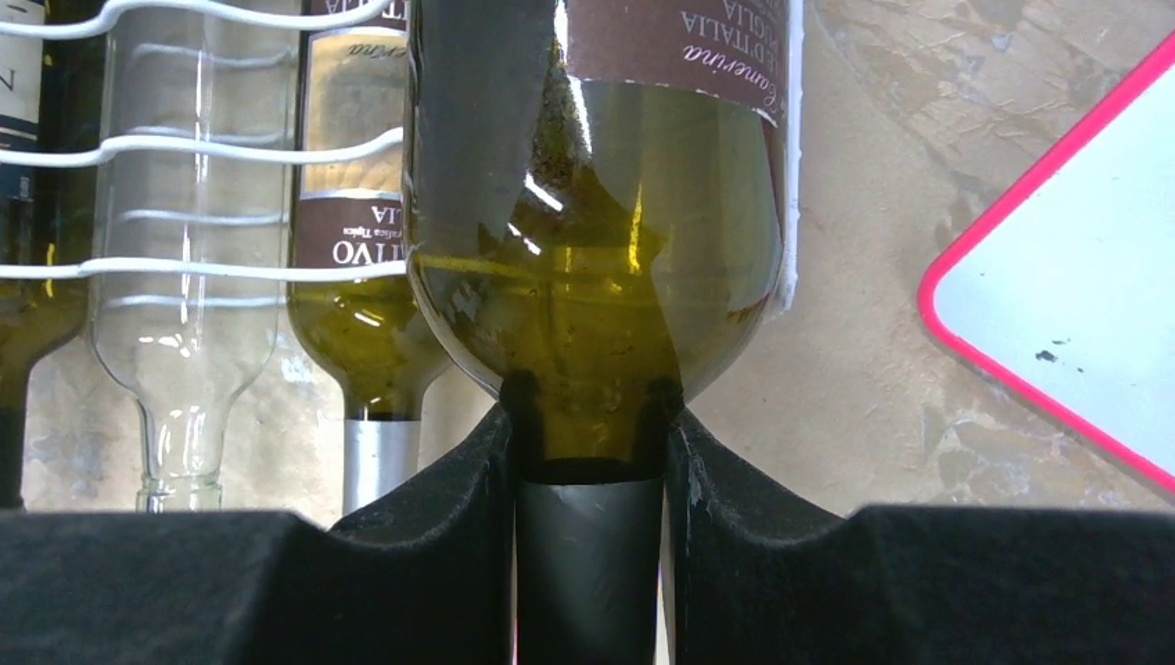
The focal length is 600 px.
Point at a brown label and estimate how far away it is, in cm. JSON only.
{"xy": [692, 45], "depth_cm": 10.3}
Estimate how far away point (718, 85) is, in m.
0.11
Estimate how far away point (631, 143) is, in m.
0.10
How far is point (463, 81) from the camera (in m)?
0.11
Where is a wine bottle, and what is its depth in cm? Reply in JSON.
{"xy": [593, 186], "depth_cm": 10.3}
